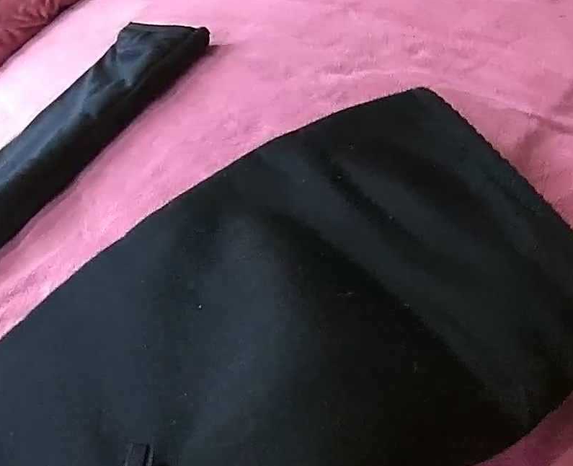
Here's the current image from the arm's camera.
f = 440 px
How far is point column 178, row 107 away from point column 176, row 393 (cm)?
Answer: They're about 23.4 centimeters apart.
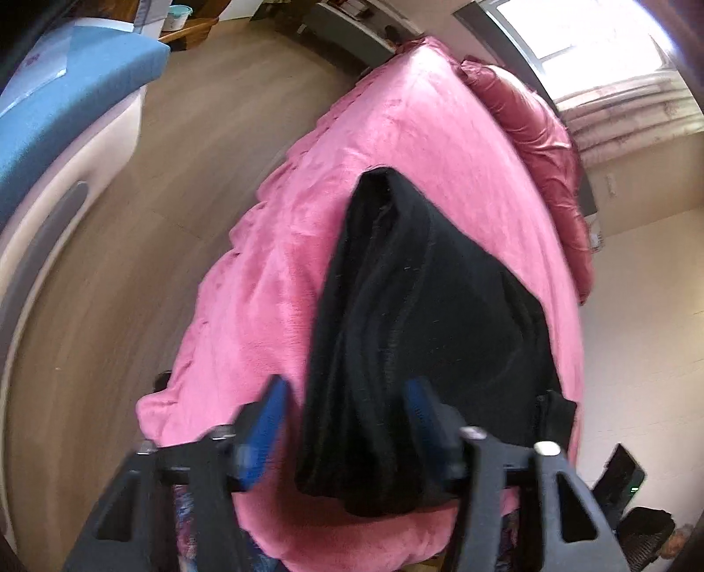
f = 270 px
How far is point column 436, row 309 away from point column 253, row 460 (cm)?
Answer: They're about 13.5 centimeters apart.
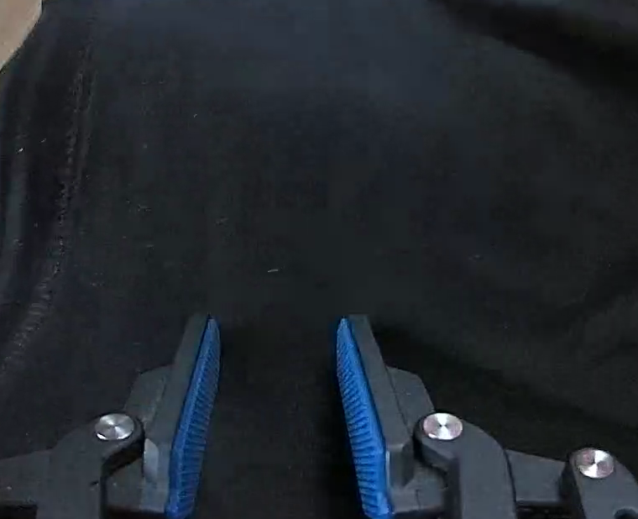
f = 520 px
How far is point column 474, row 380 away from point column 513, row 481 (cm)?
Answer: They're about 4.9 centimeters apart.
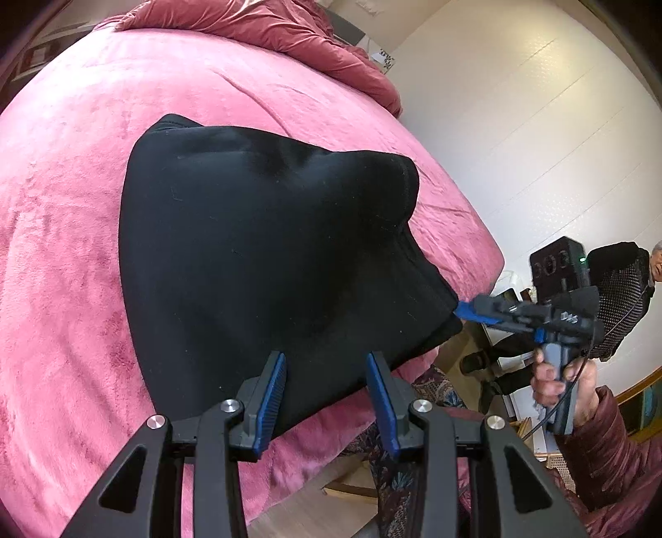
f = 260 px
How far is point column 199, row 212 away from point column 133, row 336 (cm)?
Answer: They're about 9.0 centimeters apart.
